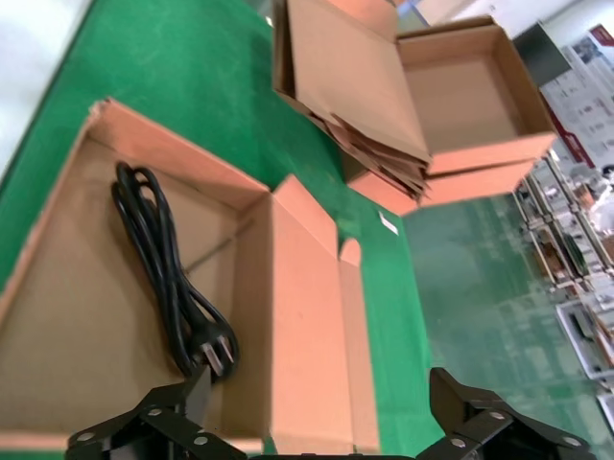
Operator: Which object lies further away from the lens, pixel (345, 64) or pixel (472, 127)?
Robot: pixel (472, 127)
Operator: Need depth of pixel (11, 198) from the camera.
Robot: 0.279 m
Operator: camera to pixel (506, 277) distance pls
Robot: 3.486 m
